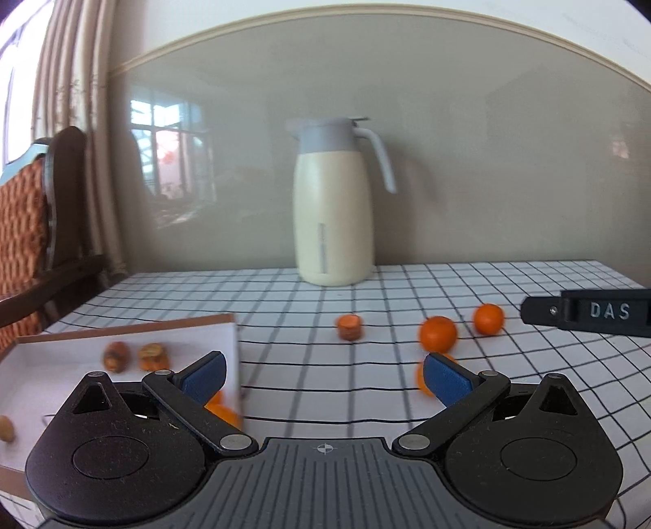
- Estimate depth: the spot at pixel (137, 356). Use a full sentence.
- Looking through the camera, the spot at pixel (137, 356) is about 29.0cm away.
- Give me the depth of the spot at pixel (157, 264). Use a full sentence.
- The depth of the spot at pixel (157, 264) is 67.0cm.
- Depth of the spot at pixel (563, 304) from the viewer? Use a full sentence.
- In this image, the depth of the spot at pixel (563, 304) is roughly 11.3cm.
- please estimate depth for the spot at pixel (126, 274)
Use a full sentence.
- The distance from the camera to the spot at pixel (126, 274) comes out to 66.4cm.
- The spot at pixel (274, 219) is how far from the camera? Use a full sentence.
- Seen from the camera, the spot at pixel (274, 219) lies at a depth of 61.0cm.
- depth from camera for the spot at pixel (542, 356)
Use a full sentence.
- The distance from the camera to the spot at pixel (542, 356) comes out to 26.0cm.
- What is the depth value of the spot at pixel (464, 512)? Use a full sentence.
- Relative to the camera, the spot at pixel (464, 512) sits at a depth of 3.8cm.
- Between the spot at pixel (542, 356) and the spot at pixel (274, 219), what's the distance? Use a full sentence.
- Going straight from the spot at pixel (542, 356) to the spot at pixel (274, 219) covers 53.0cm.
